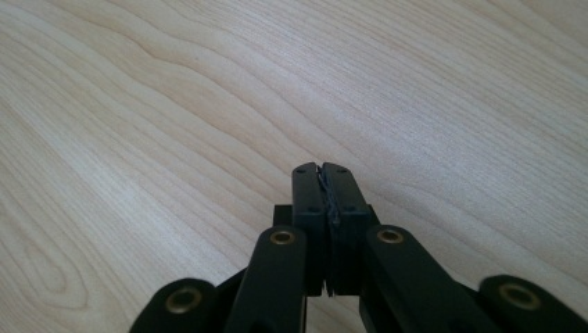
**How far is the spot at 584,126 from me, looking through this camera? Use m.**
About 0.124 metres.

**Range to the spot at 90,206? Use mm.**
About 143 millimetres.

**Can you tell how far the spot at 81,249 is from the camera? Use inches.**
About 5.5 inches.

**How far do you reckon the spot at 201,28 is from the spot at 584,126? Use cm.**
About 18.2 centimetres.

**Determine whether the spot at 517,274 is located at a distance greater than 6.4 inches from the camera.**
No.

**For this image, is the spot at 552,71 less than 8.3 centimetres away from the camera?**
No.

